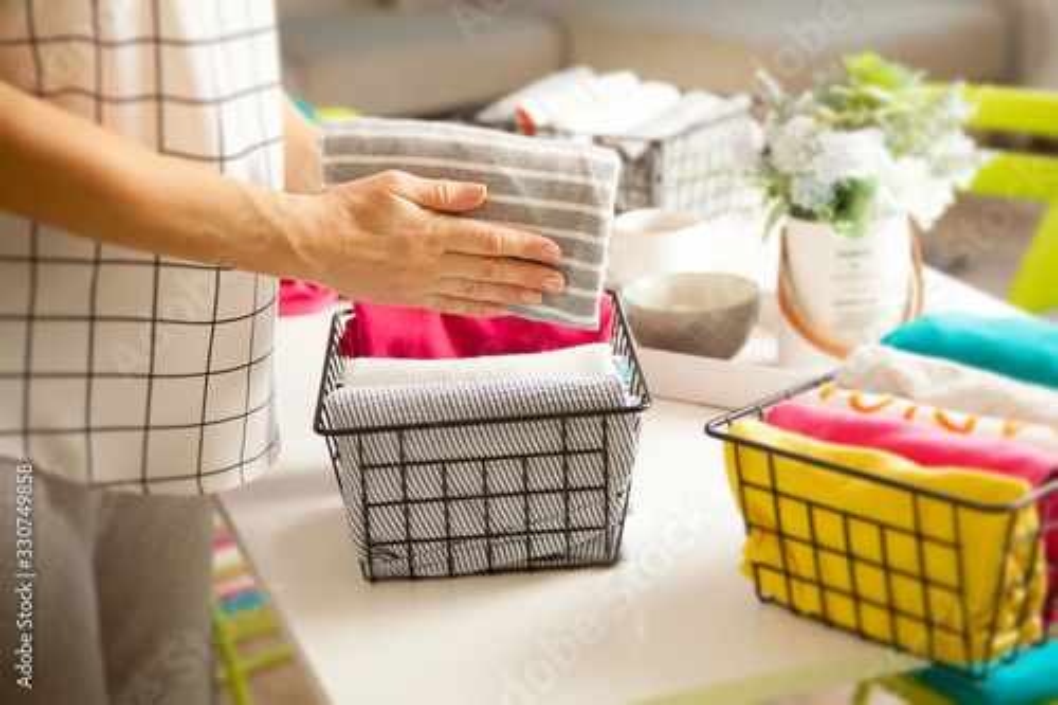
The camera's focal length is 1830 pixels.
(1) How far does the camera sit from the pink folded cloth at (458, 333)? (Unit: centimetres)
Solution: about 141.8 cm
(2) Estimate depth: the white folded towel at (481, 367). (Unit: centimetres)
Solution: about 129.1 cm
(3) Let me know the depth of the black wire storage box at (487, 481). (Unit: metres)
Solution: about 1.246 m
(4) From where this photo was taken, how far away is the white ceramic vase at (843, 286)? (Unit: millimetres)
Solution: about 1569 mm
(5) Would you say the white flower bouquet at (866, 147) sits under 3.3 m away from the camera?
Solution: yes
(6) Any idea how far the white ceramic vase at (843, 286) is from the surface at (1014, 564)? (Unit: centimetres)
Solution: about 49.5 cm
